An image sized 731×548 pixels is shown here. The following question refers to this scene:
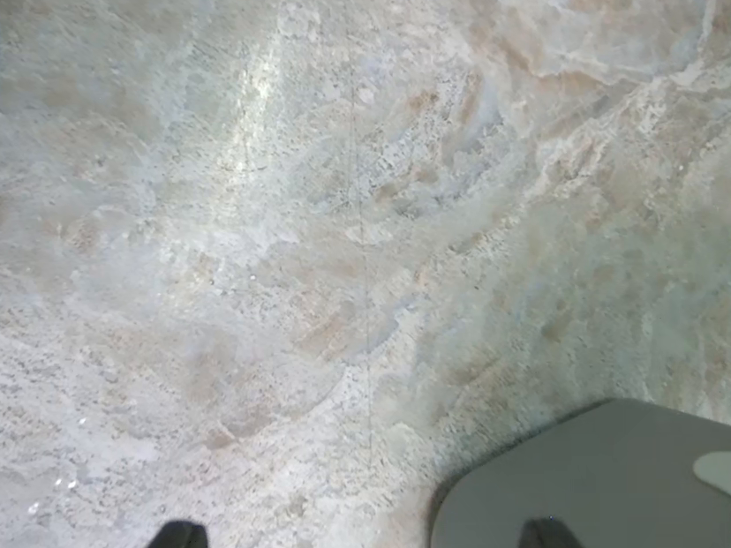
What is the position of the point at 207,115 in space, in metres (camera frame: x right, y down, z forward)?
(-0.047, -0.045, 0.175)

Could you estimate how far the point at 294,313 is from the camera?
0.626ft

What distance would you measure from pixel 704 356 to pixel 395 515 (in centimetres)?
16.2

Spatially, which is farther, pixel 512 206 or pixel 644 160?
pixel 644 160

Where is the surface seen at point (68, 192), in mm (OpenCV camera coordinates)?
(-81, -21, 161)

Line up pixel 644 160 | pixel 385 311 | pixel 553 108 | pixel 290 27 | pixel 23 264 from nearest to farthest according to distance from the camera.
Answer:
1. pixel 23 264
2. pixel 290 27
3. pixel 385 311
4. pixel 553 108
5. pixel 644 160

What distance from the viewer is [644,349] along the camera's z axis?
10.16 inches

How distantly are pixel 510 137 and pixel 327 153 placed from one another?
0.245ft

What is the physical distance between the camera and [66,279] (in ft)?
0.53

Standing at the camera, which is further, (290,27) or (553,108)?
(553,108)

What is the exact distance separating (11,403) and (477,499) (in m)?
0.14

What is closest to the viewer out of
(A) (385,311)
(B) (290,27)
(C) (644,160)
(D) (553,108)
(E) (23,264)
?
(E) (23,264)

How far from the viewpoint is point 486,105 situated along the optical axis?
21.6cm

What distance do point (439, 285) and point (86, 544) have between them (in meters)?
0.13

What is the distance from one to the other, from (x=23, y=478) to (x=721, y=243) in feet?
0.94

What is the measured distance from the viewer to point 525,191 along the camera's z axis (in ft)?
0.74

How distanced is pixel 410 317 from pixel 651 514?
0.09 metres

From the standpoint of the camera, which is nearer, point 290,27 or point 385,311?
point 290,27

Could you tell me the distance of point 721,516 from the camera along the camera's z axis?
6.79 inches

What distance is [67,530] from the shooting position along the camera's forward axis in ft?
0.55

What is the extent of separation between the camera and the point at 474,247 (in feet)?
0.71

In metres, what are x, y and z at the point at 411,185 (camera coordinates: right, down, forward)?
(0.016, -0.029, 0.205)

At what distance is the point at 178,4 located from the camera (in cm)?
16.8
